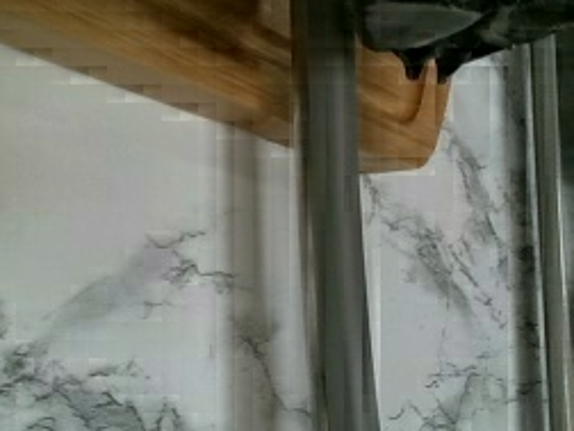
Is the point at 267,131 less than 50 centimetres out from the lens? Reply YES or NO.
YES
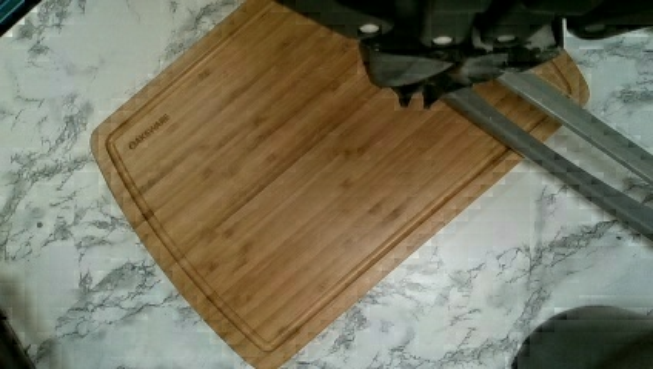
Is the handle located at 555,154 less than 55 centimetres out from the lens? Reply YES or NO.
YES
